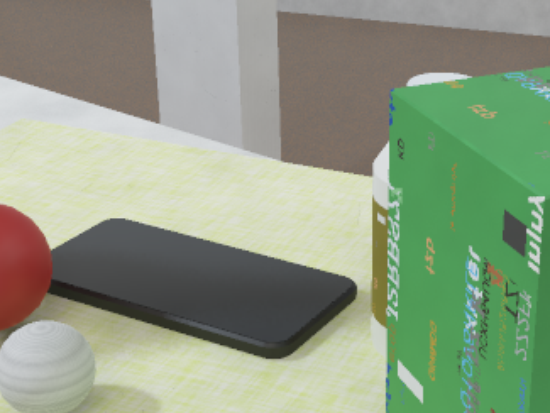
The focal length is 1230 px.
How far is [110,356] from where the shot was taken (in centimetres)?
54.0

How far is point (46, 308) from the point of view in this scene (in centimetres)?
58.0

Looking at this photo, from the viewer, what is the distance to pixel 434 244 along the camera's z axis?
0.384 m

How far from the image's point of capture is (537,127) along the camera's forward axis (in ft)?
1.183

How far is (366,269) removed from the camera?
604 mm
